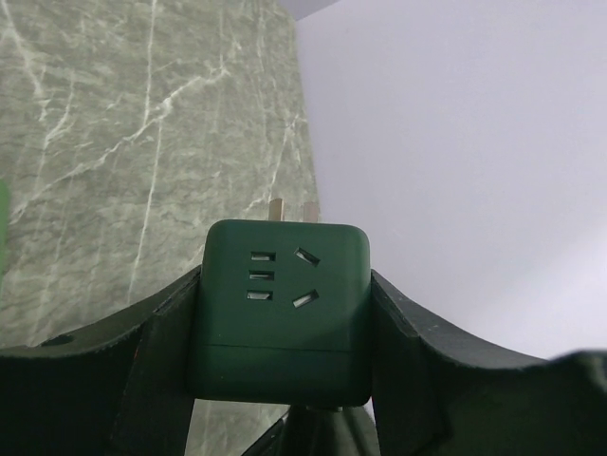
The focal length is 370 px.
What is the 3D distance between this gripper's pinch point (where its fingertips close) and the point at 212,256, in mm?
37

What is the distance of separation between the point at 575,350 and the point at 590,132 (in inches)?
13.22

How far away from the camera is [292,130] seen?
27.26 inches

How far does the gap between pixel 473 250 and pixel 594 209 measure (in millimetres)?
181

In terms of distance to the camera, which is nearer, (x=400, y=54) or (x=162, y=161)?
(x=162, y=161)

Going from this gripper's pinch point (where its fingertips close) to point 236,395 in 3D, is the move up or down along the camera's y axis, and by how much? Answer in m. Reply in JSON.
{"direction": "down", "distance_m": 0.031}

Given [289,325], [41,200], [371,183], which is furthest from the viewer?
[371,183]

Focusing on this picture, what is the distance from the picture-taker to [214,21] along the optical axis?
52.5 cm

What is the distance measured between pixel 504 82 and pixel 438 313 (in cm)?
41.0

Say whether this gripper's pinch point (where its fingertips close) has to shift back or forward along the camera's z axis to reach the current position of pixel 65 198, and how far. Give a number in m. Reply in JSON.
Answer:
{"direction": "forward", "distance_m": 0.164}

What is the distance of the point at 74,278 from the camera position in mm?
311

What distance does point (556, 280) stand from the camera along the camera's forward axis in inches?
23.08

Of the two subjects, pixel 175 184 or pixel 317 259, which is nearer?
pixel 317 259

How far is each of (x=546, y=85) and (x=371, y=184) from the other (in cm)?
32.1

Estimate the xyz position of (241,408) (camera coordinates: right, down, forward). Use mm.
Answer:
(-77, 227, 470)

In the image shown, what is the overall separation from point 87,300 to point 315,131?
56.8 cm

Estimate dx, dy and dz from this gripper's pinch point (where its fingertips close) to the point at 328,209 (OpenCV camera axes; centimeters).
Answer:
(6.0, -6.1, 61.7)

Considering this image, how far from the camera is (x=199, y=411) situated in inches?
16.17

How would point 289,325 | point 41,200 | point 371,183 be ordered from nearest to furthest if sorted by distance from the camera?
point 289,325
point 41,200
point 371,183

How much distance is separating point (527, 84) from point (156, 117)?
0.567m

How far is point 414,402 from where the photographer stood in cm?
7.8

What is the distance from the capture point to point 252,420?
48.6cm

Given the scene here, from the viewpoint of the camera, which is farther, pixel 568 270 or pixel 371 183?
pixel 371 183

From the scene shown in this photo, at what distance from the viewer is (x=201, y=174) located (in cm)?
46.3

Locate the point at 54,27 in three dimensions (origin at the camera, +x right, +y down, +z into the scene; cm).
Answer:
(-21.8, -17.9, 32.3)

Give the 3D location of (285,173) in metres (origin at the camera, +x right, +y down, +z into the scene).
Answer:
(-0.030, -0.099, 0.646)

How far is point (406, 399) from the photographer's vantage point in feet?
0.278
